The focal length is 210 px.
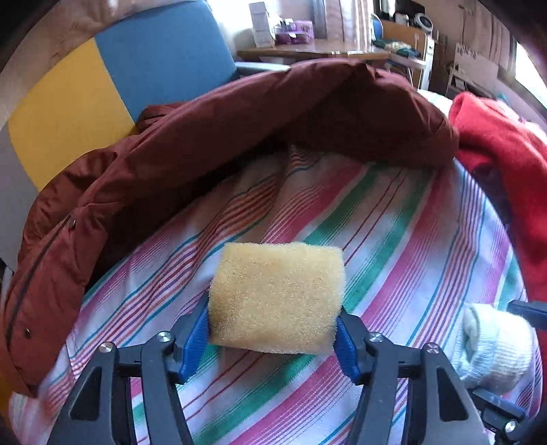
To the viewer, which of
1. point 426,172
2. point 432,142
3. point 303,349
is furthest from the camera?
point 426,172

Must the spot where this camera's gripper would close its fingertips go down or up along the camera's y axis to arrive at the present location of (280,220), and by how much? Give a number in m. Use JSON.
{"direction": "up", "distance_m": 0.048}

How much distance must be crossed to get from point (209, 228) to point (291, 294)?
0.096 meters

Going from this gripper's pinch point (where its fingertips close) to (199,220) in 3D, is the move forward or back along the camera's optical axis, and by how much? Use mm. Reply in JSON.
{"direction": "forward", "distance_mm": 41}

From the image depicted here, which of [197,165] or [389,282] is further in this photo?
[197,165]

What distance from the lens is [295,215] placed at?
0.151 metres

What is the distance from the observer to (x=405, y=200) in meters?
0.156

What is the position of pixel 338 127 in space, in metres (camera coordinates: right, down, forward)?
(0.060, -0.096, 0.156)

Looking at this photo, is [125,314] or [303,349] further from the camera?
[125,314]

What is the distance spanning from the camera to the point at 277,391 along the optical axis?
0.327ft

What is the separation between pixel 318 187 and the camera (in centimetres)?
17.1

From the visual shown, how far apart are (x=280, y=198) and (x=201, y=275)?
82 millimetres

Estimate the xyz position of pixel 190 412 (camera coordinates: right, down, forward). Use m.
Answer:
(-0.050, 0.111, 0.093)

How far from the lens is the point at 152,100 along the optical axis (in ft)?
1.442

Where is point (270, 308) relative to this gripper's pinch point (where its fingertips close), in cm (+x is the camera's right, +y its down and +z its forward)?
(0.1, -0.2, -3.7)

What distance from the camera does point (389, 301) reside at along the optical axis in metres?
0.120

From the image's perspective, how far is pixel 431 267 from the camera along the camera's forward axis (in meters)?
0.124

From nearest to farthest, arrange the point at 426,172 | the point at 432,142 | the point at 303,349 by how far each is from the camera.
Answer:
the point at 303,349
the point at 432,142
the point at 426,172

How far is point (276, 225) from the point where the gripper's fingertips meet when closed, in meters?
0.048

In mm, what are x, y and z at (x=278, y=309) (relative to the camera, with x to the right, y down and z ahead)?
(4, 33, 93)

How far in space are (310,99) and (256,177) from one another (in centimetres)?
8.5

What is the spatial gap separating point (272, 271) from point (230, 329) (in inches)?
1.37

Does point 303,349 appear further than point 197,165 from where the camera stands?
No

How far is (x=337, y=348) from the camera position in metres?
0.085

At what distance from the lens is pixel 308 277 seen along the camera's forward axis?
9.8cm

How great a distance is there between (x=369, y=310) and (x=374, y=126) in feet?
0.460

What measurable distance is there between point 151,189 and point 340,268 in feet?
0.466
